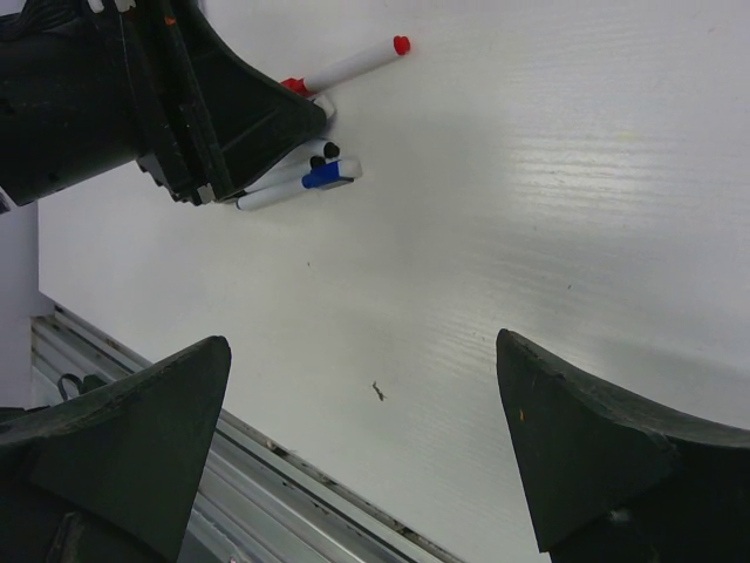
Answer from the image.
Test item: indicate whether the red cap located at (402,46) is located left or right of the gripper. right
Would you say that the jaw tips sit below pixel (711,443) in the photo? no
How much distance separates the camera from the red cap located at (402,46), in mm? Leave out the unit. 241
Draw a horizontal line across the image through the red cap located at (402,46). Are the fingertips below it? yes
